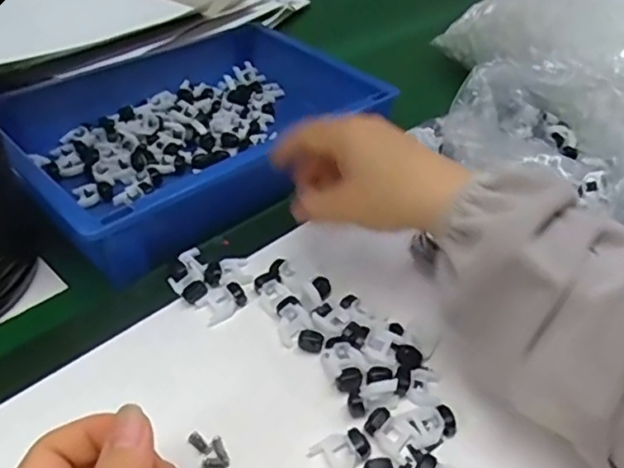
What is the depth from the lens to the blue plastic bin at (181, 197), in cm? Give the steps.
Edge pixels: (78, 250), (386, 82)
Physical size across the view ≈ 31.3 cm
Size in pixels = √((386 − 78)² + (250 − 82)²) = 351 px
Focal length ≈ 590 px
Distance = focal length × physical size / size in pixels = 590 × 31.3 / 351 = 52.6 cm
